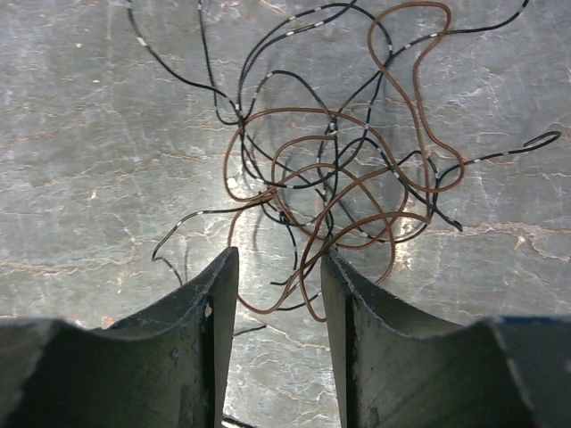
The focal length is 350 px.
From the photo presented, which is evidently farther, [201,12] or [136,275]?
[136,275]

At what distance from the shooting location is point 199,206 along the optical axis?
213mm

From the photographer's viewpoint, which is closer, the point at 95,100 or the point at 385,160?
the point at 385,160

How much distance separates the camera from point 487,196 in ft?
0.576

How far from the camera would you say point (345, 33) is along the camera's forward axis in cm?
18.3

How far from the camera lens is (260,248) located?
0.207m

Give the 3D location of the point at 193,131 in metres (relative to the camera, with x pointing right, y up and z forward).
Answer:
(-0.054, 0.050, 0.209)

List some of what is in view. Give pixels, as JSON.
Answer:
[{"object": "cables", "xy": [339, 178]}]

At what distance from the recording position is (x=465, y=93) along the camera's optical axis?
0.173 metres

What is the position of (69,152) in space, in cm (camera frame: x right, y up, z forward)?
(-14.4, 4.2, 23.1)

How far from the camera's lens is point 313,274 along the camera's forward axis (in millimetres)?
201

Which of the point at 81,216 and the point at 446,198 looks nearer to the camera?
the point at 446,198

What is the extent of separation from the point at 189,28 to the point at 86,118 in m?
0.089

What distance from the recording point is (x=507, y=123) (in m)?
0.170

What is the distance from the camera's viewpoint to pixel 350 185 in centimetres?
19.1

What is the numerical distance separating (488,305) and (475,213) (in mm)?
49

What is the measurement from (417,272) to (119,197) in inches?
7.37
